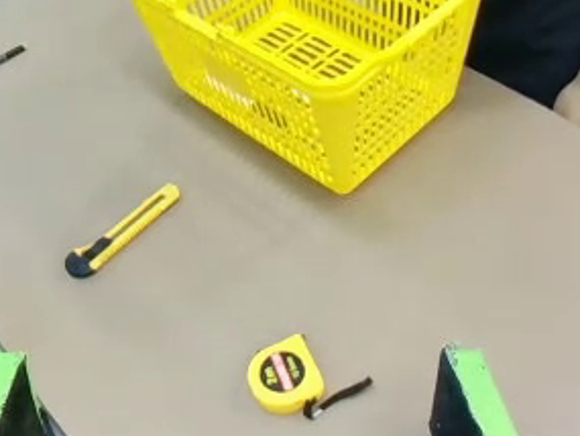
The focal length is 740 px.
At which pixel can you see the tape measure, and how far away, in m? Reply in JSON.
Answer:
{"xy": [290, 373], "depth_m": 0.619}

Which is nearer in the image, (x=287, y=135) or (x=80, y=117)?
(x=287, y=135)

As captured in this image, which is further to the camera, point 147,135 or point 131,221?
point 147,135

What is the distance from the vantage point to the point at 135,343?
0.678 metres

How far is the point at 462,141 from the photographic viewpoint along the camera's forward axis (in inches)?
30.54

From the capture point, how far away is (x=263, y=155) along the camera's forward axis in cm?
80.2

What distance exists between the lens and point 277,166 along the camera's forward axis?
792 millimetres

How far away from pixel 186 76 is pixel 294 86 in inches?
10.34

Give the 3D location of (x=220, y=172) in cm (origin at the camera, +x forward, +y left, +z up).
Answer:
(79.6, 7.5, 4.9)

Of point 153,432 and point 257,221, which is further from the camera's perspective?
point 257,221

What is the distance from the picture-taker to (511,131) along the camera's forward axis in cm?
77.7

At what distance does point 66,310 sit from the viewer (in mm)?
708

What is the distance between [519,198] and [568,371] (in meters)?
0.192

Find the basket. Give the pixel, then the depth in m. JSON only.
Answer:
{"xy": [302, 21], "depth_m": 0.923}

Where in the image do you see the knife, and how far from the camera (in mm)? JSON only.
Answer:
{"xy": [121, 231], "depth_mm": 749}

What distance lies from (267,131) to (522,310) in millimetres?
311

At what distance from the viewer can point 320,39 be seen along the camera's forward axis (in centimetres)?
90.2

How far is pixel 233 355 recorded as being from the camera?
2.162 ft

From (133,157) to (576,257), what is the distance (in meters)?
0.489

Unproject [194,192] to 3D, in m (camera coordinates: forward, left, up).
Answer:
(0.781, 0.101, 0.026)
